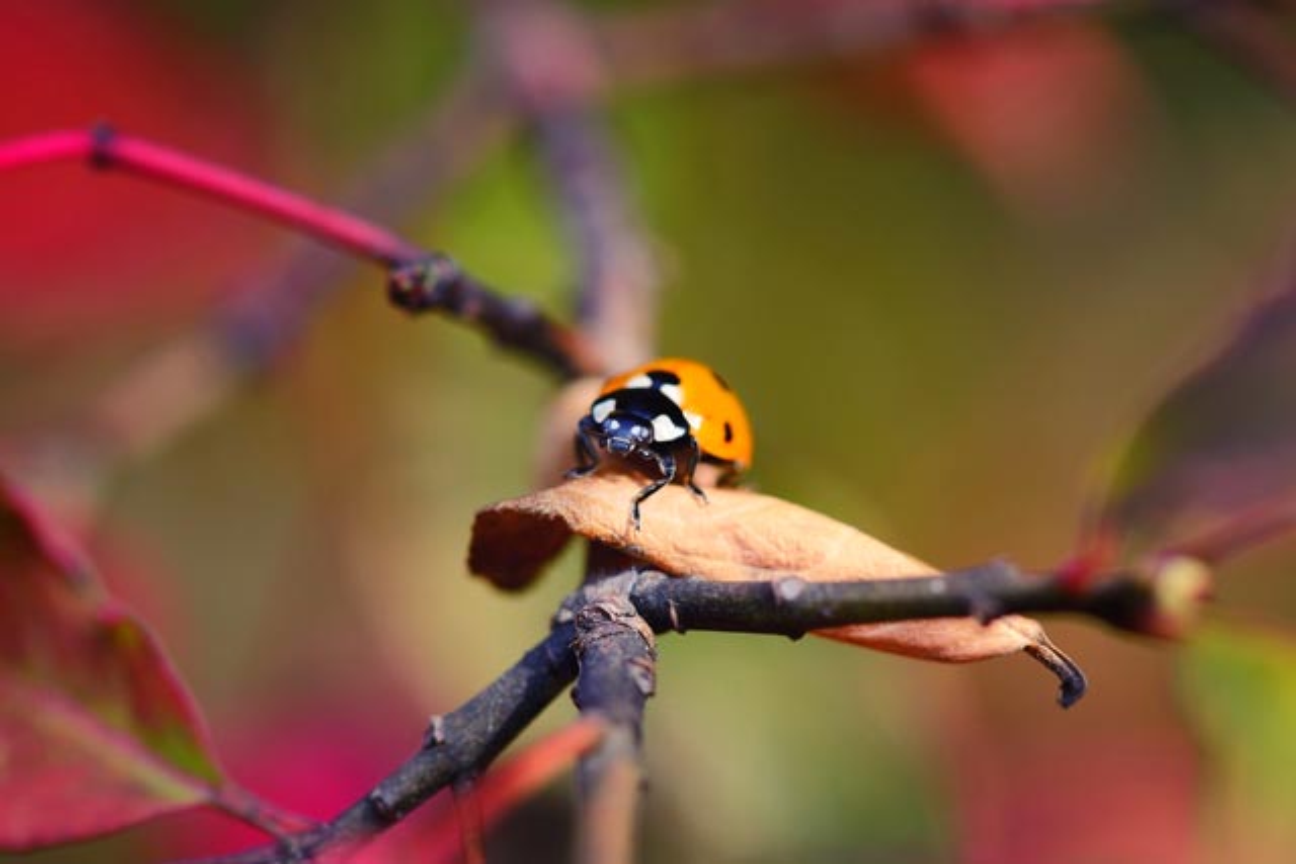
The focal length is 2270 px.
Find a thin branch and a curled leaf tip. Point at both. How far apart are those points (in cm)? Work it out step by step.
Thin branch: at (910, 603), depth ≈ 6.2 cm
Curled leaf tip: at (736, 557), depth ≈ 6.8 cm
Gap in the image plane ≈ 0.5 cm
Depth gap = 6.8 − 6.2 = 0.6 cm
Straight-line distance = √(gap in the image plane² + depth gap²) = √(0.5² + 0.6²) = 0.8 cm
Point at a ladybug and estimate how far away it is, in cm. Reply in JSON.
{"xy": [667, 425], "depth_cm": 8.0}
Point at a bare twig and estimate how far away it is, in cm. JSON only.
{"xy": [491, 314], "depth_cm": 8.7}
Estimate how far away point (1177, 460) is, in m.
0.068
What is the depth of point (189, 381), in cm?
12.8
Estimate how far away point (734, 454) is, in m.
0.082
